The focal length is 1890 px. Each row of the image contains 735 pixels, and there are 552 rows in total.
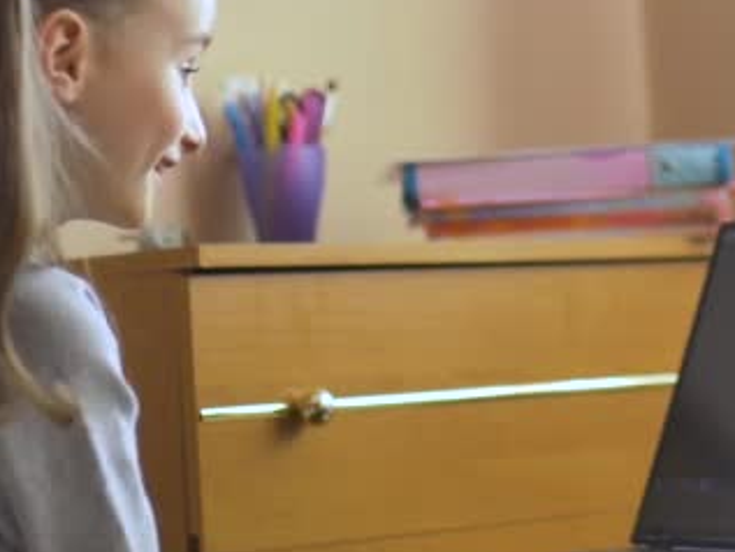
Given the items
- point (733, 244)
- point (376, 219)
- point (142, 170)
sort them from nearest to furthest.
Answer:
point (142, 170) < point (733, 244) < point (376, 219)

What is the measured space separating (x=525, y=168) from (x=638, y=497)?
1.14ft

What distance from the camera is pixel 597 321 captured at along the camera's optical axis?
1823 mm

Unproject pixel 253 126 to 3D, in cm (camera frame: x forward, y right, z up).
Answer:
(202, -12, 16)

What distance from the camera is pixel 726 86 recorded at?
2.36 m

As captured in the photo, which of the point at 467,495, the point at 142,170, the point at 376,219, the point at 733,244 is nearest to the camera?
the point at 142,170

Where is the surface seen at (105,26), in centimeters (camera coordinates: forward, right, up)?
(115, -16, 15)

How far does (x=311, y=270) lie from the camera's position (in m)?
1.66

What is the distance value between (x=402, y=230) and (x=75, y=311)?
1222 millimetres

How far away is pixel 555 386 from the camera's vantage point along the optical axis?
1784 mm

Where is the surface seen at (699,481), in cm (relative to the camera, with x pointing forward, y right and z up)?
(132, 23, -14)

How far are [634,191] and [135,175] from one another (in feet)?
2.71

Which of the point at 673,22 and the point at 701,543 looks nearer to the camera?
the point at 701,543

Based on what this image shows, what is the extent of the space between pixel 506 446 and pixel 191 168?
1.77 ft

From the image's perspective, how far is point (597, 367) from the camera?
1.81 meters

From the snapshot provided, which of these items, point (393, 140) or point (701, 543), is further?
point (393, 140)

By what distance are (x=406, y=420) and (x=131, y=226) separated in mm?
539

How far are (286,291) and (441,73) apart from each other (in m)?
0.69

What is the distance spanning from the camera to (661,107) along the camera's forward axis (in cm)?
244

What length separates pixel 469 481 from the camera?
1.72m

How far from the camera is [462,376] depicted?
1.73m

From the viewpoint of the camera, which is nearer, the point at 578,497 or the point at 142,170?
the point at 142,170

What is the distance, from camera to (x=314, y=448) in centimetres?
164
